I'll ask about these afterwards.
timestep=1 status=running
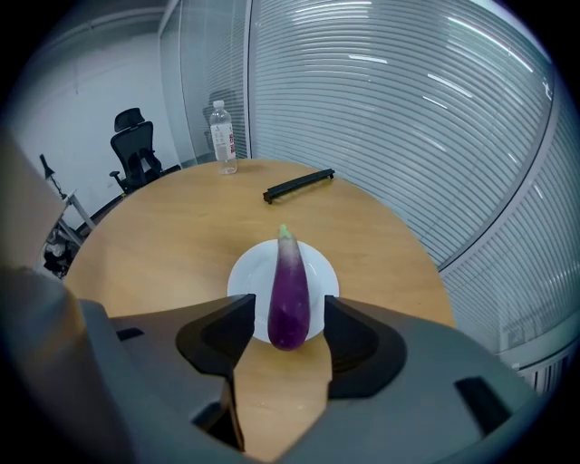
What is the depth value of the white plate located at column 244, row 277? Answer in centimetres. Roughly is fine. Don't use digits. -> nineteen centimetres
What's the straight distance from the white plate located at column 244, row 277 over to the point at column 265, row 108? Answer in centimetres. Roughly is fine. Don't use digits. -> seventy-one centimetres
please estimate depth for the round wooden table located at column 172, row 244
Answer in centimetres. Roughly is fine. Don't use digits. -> twenty-three centimetres
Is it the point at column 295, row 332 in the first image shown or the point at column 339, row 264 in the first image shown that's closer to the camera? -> the point at column 295, row 332 in the first image shown
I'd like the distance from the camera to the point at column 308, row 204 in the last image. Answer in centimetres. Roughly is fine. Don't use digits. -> thirty-four centimetres
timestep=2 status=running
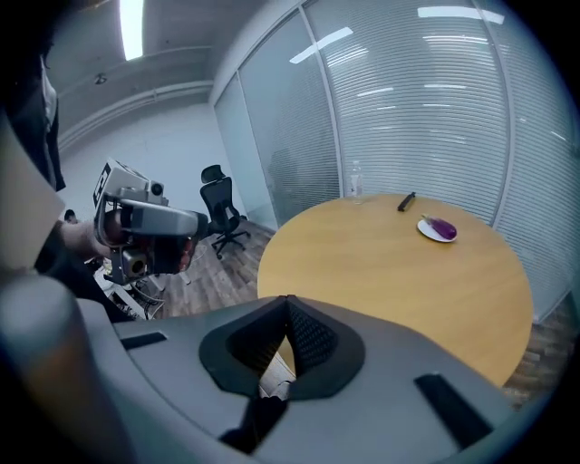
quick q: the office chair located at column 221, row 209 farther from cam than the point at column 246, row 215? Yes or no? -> no
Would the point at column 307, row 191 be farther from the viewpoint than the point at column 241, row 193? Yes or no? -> no
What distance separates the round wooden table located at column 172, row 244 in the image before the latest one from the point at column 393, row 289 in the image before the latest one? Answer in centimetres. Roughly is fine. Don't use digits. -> forty-three centimetres
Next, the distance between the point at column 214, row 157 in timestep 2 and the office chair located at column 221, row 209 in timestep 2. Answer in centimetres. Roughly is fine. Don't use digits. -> one hundred thirty-five centimetres
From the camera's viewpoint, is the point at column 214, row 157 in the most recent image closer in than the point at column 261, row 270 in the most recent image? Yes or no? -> no
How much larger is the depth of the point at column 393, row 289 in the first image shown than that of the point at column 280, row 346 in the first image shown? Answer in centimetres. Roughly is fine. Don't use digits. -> nine centimetres
